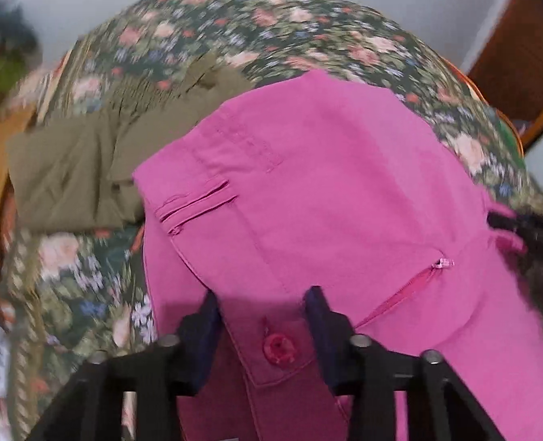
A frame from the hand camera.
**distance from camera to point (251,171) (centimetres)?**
15.5 centimetres

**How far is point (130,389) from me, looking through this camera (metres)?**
0.057 metres

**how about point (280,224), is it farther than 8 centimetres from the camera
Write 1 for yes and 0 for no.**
1

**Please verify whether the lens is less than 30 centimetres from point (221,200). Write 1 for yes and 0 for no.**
1

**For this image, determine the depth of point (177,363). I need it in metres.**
0.066 metres

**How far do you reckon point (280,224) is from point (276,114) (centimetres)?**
8.3 centimetres

